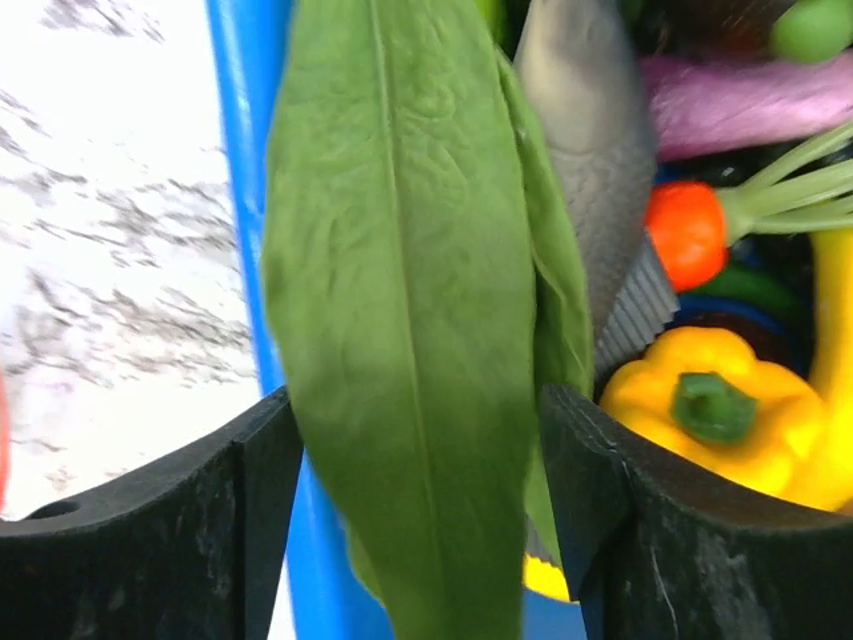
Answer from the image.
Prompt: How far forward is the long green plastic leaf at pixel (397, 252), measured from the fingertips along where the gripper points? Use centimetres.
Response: 1.9 cm

